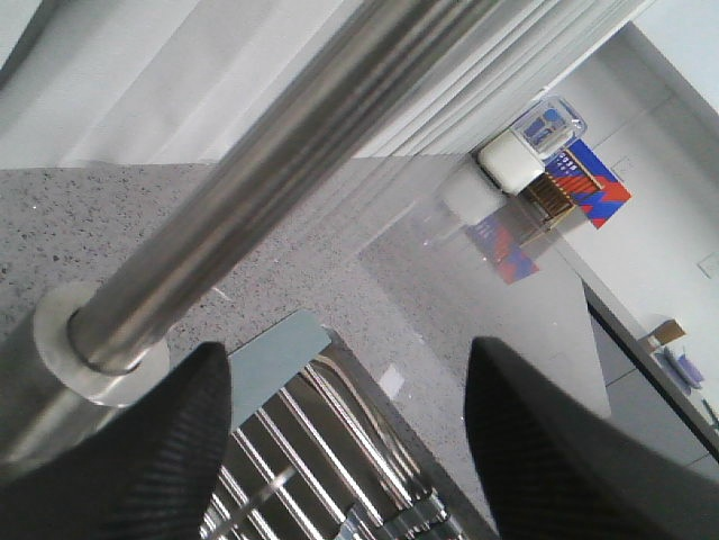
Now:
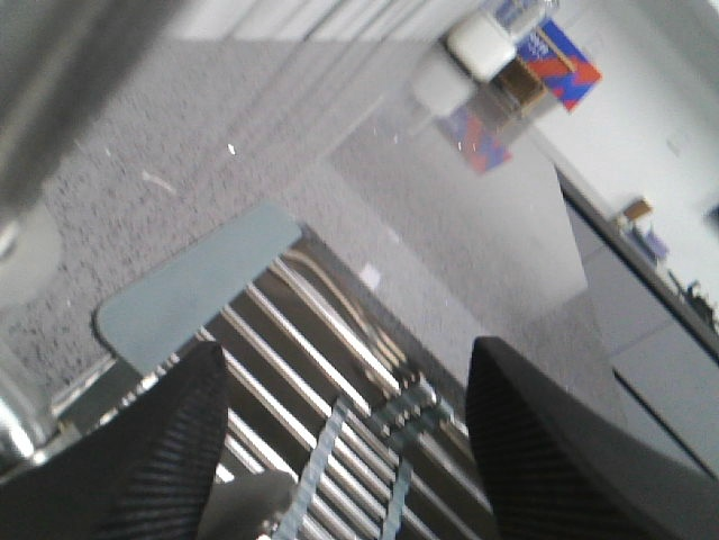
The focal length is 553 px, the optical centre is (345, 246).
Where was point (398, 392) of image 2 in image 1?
[410, 503]
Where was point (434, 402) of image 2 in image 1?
[443, 517]
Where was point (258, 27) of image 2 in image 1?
hidden
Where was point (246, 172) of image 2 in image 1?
[287, 281]
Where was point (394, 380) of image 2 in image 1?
[407, 492]
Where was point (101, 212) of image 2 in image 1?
hidden
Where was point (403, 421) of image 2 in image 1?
[413, 533]
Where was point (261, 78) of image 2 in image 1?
hidden
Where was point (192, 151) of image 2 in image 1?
[243, 261]
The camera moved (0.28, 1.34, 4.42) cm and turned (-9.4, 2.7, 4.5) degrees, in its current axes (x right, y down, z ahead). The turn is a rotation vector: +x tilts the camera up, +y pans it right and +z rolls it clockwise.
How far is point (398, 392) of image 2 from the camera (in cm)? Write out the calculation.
In image 1: (410, 503)
Lens distortion: small
Without the rotation = (410, 503) rotated by (9.4, -2.7, -4.5) degrees = (396, 394)
Disparity in x = 396 - 398 = -2 px, too small to triangulate
Depth by eye: about 41.8 cm
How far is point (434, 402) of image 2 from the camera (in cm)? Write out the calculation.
In image 1: (443, 517)
Lens distortion: small
Without the rotation = (443, 517) rotated by (9.4, -2.7, -4.5) degrees = (427, 404)
Disparity in x = 427 - 434 = -7 px, too small to triangulate
Depth by eye: about 41.2 cm
